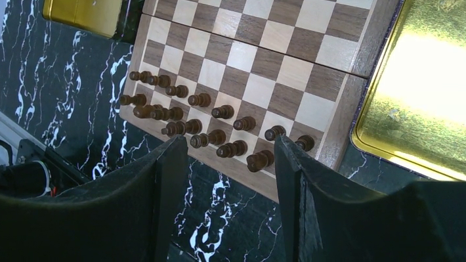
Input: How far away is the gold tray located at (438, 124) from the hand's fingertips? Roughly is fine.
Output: about 20 cm
